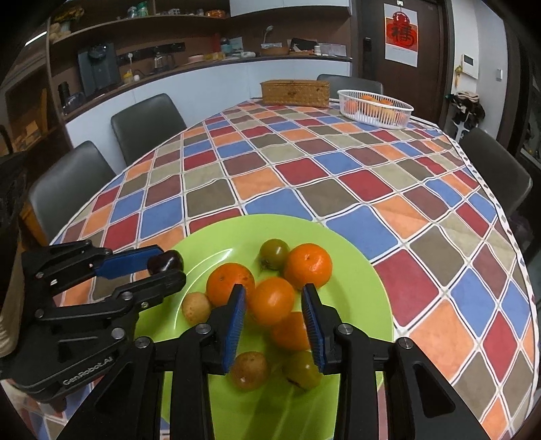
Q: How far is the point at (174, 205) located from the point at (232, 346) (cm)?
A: 26.3 cm
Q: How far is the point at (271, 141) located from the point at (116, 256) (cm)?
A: 38.2 cm
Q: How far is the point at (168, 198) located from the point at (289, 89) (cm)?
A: 62.6 cm
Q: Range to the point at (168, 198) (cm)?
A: Estimated at 30.3 cm.
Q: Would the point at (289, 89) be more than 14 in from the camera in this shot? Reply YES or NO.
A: YES
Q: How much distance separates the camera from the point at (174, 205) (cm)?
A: Somewhere near 28.8 cm.
